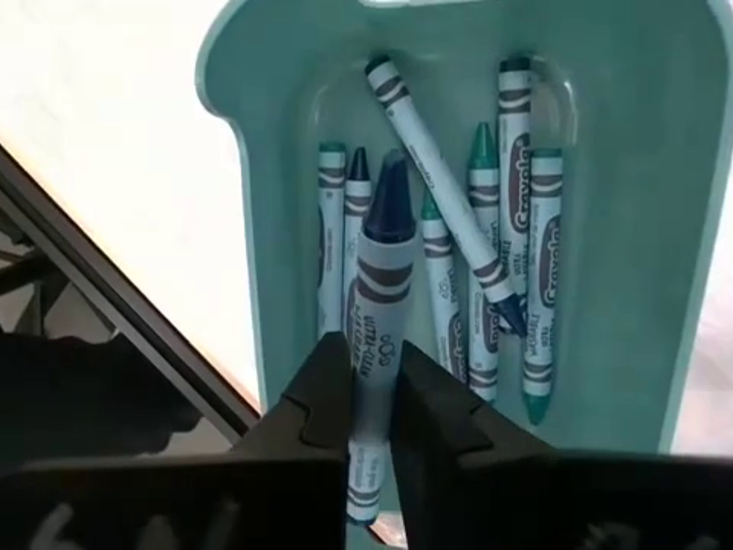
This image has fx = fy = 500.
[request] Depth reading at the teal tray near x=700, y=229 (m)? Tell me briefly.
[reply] I'd estimate 0.098 m.
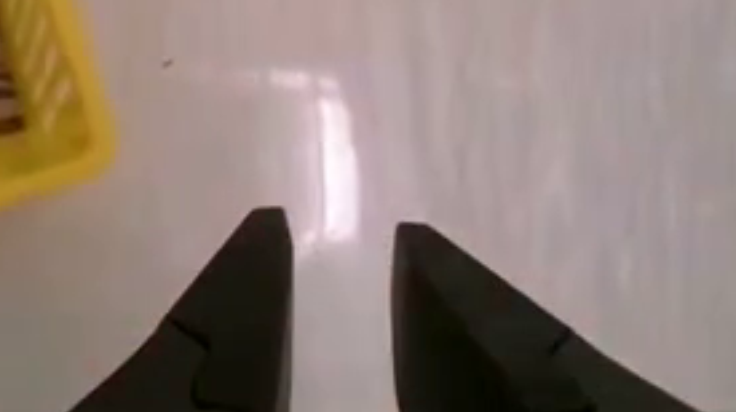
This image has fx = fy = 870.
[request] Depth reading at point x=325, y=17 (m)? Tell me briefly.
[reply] I'd estimate 0.229 m.
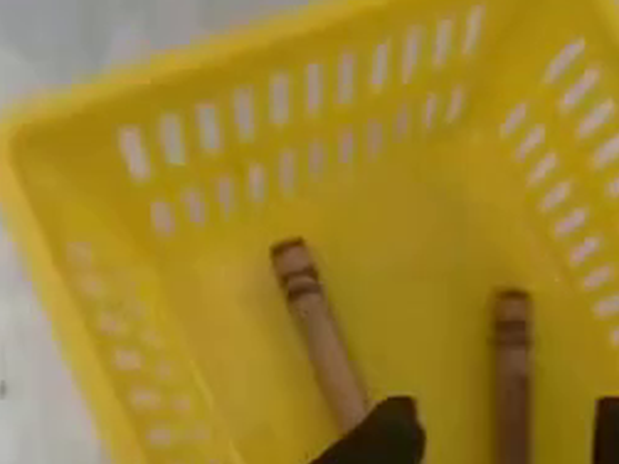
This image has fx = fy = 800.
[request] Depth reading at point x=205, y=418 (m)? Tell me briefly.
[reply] I'd estimate 0.169 m.
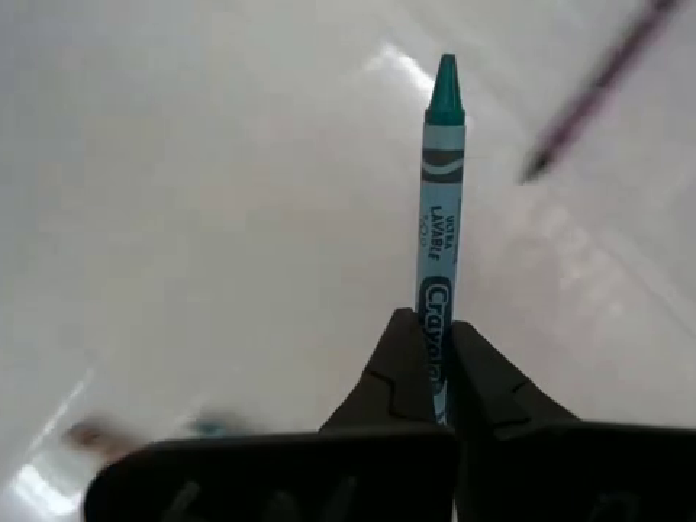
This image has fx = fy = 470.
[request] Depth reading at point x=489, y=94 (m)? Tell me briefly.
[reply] I'd estimate 0.186 m.
